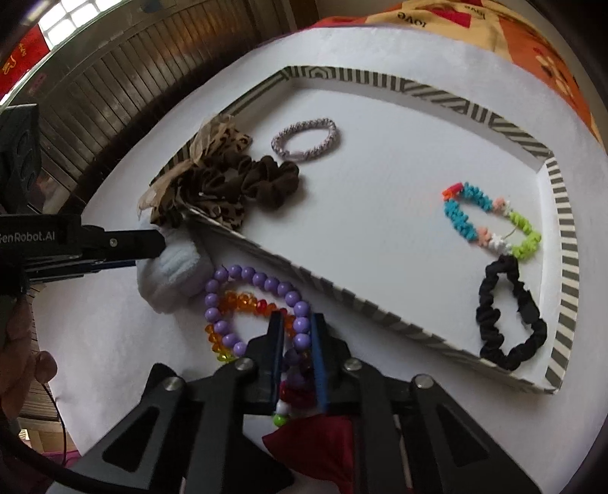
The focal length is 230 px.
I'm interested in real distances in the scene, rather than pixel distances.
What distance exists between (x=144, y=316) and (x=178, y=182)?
0.361ft

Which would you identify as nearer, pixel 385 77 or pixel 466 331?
pixel 466 331

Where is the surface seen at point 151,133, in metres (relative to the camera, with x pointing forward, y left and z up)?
(0.298, 0.242, 0.213)

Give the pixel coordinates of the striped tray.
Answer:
(380, 315)

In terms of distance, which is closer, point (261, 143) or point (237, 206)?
point (237, 206)

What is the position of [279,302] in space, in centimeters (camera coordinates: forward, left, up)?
(14.0, 0.9, -2.6)

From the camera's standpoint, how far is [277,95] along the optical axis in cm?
23.2

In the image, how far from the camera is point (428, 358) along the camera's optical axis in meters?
0.107

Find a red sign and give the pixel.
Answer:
[15,57]

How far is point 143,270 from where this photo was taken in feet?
0.421

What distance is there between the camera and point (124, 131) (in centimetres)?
33.8

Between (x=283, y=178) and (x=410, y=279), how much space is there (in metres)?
0.109

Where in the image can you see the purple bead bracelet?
(258,300)

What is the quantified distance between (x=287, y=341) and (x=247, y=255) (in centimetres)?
6.4

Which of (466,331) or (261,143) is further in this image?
(261,143)

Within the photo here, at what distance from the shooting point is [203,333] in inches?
5.60

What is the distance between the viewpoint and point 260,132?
0.213 m

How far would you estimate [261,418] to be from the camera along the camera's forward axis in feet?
0.371

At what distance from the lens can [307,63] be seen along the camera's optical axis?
0.879ft

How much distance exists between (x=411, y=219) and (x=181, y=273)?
0.151 meters
